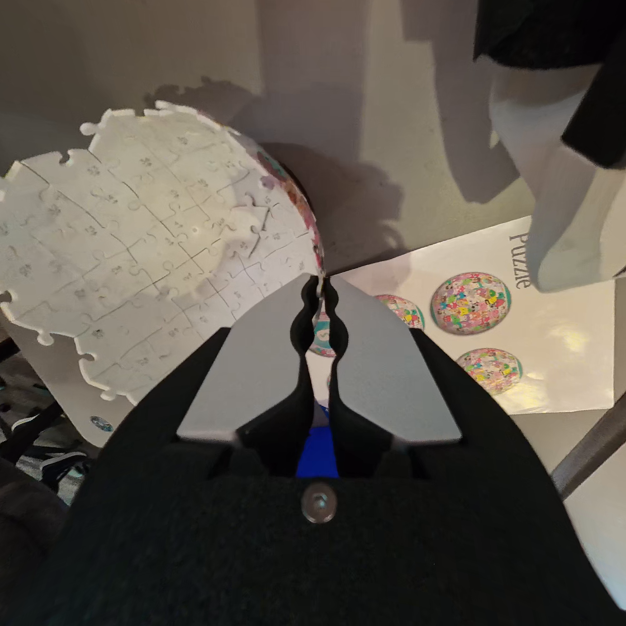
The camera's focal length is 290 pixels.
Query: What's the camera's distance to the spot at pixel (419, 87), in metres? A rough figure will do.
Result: Roughly 0.13 m from the viewpoint.
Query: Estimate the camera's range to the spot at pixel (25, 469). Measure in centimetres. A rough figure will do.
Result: Roughly 268 cm.
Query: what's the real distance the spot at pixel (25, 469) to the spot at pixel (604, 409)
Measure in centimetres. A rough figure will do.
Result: Estimated: 389 cm.
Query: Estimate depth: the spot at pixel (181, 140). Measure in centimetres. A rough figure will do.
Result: Its depth is about 13 cm.
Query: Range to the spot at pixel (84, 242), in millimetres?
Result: I'd estimate 149 mm.
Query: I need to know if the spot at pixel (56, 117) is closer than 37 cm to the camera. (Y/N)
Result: Y
